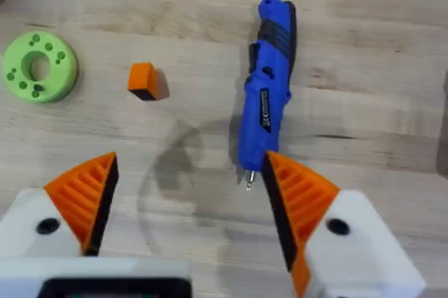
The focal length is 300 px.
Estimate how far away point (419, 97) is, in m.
0.383
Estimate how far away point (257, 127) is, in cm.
34.7
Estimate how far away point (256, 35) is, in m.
0.389
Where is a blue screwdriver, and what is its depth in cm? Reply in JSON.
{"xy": [265, 83], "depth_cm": 34.8}
